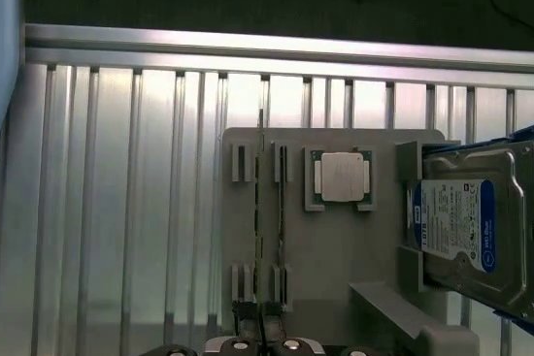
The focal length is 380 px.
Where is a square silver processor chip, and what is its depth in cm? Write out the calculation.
Position in the image: (342, 167)
Endpoints: (342, 152), (343, 201)
Size in pixels = √((343 - 342)² + (201 - 152)²) = 49 px
Real size ≈ 4.3 cm
Distance = focal length × real size / size in pixels = 380 × 4.3 / 49 = 33.3 cm
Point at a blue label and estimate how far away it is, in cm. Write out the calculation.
Position in the image: (486, 191)
Endpoints: (486, 180), (488, 272)
Size in pixels = √((488 - 486)² + (272 - 180)²) = 92 px
Real size ≈ 5.7 cm
Distance = focal length × real size / size in pixels = 380 × 5.7 / 92 = 23.5 cm
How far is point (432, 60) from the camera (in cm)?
36.6
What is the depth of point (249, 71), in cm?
36.0
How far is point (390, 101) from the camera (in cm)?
36.6
